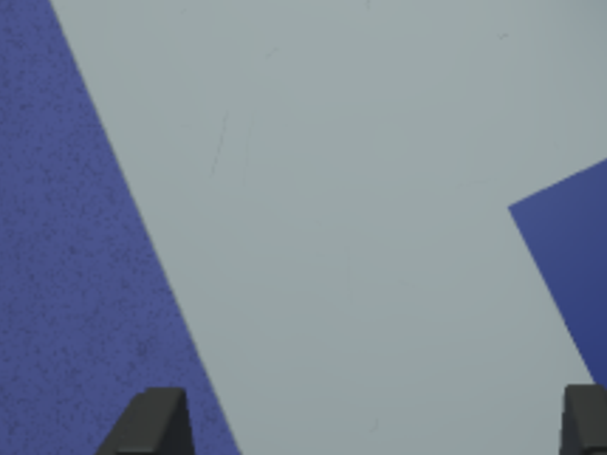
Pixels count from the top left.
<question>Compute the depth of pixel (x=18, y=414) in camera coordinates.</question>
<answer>124.6 cm</answer>
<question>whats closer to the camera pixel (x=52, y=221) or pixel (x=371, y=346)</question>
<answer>Pixel (x=371, y=346)</answer>
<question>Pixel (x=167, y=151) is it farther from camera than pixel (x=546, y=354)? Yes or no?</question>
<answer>Yes</answer>
